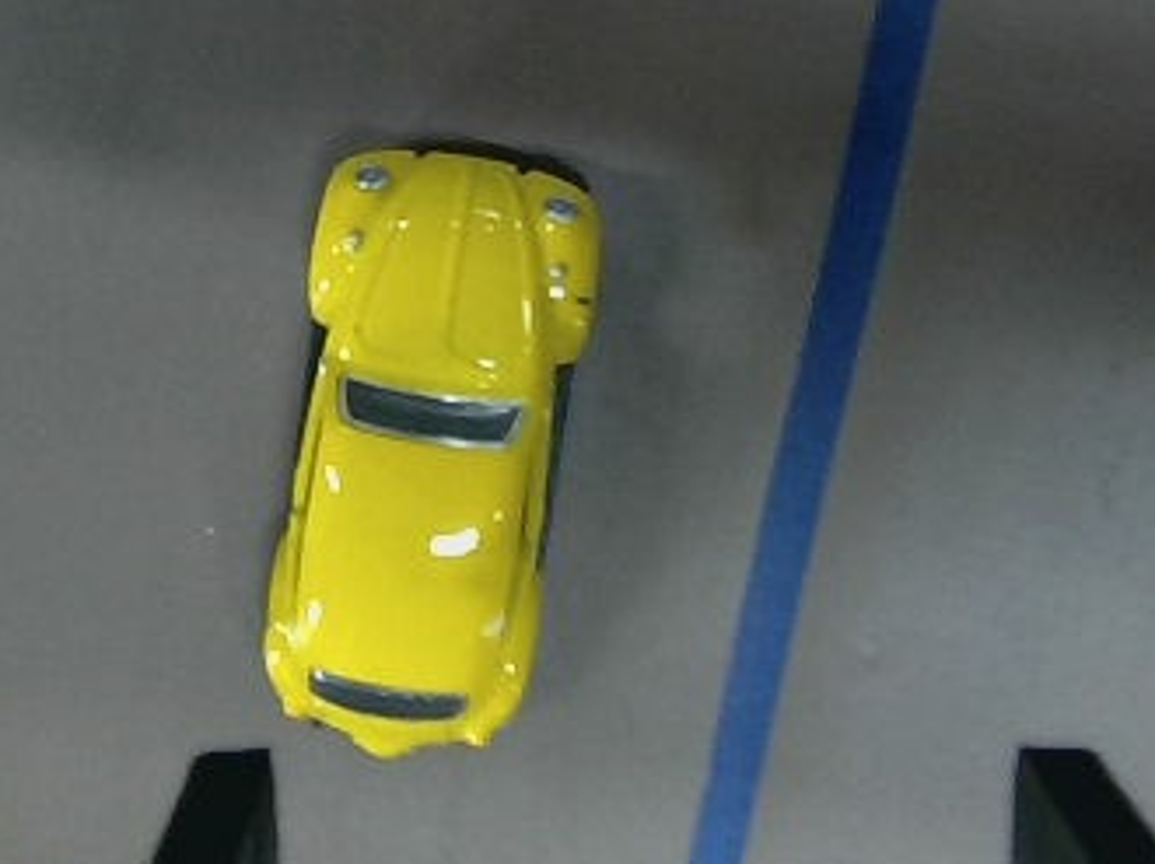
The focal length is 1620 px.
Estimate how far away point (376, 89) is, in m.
0.280
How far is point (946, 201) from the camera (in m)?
0.283
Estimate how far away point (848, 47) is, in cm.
27.8
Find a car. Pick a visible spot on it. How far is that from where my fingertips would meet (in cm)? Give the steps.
Where the fingertips would meet: at (655, 804), depth ≈ 16.0 cm
Car: at (456, 253), depth ≈ 26.1 cm
Ahead = object depth − fingertip depth = 26.1 − 16.0 = 10.1 cm
Right of the fingertips ≈ -2.5 cm
Down from the fingertips ≈ -5.2 cm
Distance = √(ahead² + right² + down²) = √(10.1² + (-2.5)² + (-5.2)²) = 11.6 cm
